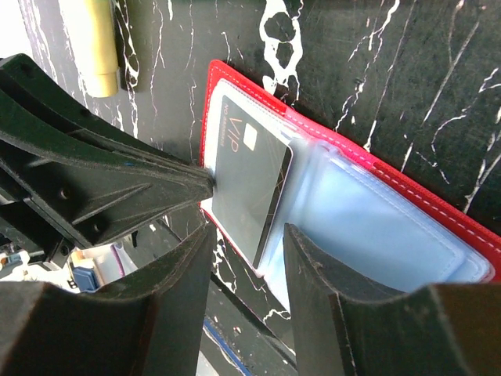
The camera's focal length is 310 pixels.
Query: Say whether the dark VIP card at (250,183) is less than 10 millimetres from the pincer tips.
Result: no
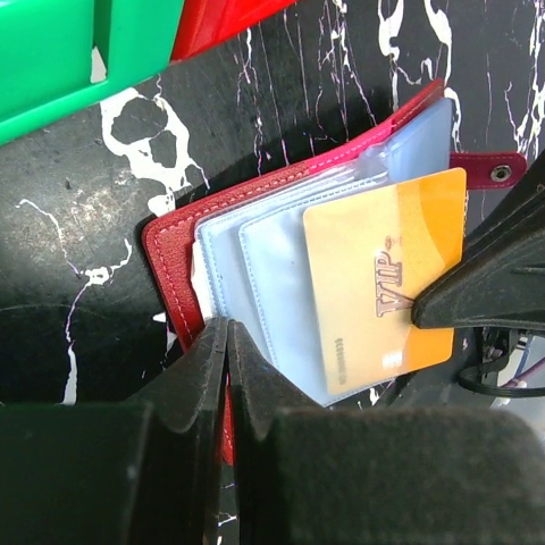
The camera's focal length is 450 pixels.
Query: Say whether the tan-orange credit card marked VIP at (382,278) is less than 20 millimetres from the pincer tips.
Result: no
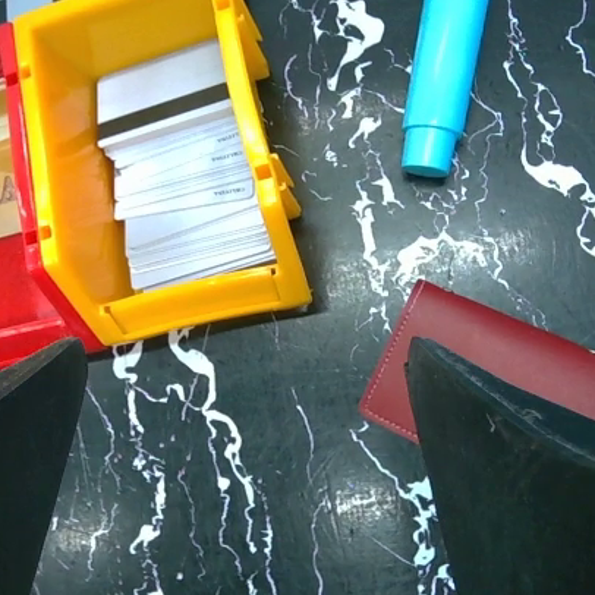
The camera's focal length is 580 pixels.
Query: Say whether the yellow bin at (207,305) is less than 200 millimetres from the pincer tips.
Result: yes
